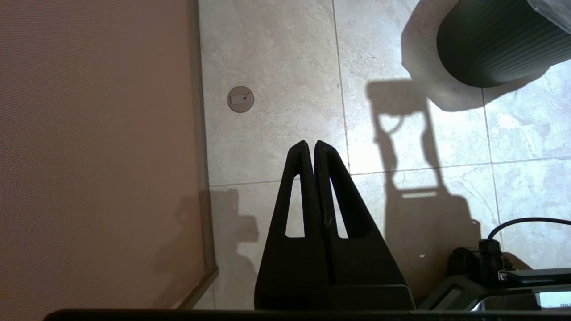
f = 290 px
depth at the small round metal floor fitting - 0.633 meters.
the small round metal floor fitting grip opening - 0.058 meters.
